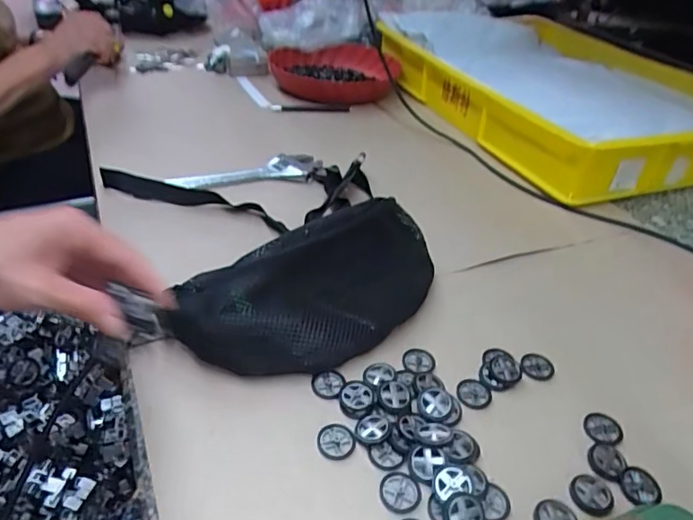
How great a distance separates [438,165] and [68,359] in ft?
1.819

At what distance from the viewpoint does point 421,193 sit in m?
0.787

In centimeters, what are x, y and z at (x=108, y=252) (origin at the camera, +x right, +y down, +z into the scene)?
(-14.4, -0.5, 31.2)

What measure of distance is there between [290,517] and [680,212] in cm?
64.6

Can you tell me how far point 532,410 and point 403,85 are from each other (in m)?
0.736

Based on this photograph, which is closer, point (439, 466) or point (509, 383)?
point (439, 466)

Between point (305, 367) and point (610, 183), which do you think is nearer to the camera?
point (305, 367)

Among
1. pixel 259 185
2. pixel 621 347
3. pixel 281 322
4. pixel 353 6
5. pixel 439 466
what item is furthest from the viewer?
pixel 353 6

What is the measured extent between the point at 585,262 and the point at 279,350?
0.373 m

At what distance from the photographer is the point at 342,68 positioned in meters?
1.007

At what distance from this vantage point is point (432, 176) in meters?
0.789

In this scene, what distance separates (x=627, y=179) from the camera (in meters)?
0.701

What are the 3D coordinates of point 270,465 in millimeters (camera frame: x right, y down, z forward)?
(-54, 144, 367)

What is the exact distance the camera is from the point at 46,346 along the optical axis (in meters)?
0.518

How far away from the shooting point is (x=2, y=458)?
412 millimetres

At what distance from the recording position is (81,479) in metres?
0.415

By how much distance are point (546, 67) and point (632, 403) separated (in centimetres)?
81.8

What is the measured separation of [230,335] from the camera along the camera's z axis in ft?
1.347

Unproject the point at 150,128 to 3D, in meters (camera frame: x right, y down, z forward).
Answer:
(-0.380, -0.254, 1.003)

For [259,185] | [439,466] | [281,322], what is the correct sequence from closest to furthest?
[439,466], [281,322], [259,185]

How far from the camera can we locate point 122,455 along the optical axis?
434 millimetres

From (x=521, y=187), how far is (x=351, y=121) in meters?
0.329

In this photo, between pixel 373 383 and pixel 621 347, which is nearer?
pixel 373 383
